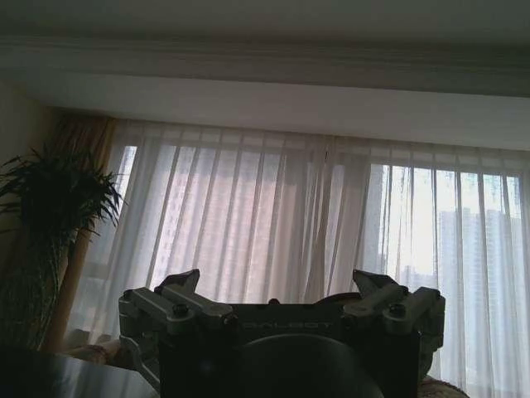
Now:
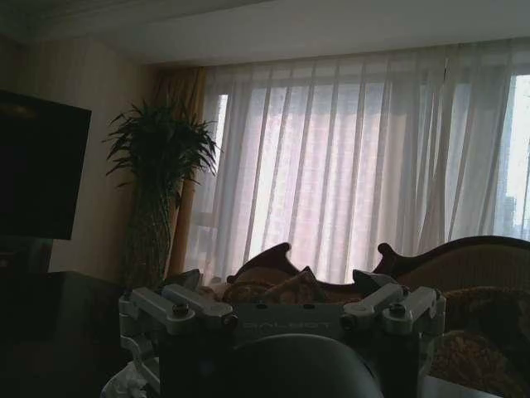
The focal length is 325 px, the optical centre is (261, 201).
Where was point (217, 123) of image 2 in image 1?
[123, 174]
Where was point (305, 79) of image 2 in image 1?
[213, 143]
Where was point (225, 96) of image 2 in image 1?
[134, 148]
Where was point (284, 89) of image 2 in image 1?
[193, 149]
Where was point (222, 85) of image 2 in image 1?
[131, 138]
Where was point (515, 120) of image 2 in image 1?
[374, 199]
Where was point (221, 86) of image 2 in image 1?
[130, 139]
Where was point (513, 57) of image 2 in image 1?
[371, 151]
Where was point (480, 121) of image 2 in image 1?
[351, 196]
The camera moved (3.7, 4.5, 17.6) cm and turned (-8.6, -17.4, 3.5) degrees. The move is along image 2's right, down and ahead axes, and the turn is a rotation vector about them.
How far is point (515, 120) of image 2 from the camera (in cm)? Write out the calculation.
Match in image 1: (374, 199)
Lens distortion: small
Corrected for the turn = (374, 199) rotated by (8.6, 17.4, -3.5) degrees = (503, 133)
Shift in y = 133 − 120 = 13 px
Pixels from centre = 133 − 201 = -68 px
Depth = (focal length × move down − pixels from centre × move ahead) ÷ shift = (325 × 4.5 − (-68) × 17.6) ÷ 13 = (1462.5 − (-1196.8)) ÷ 13 = 2659.3 ÷ 13 = 204.6 cm
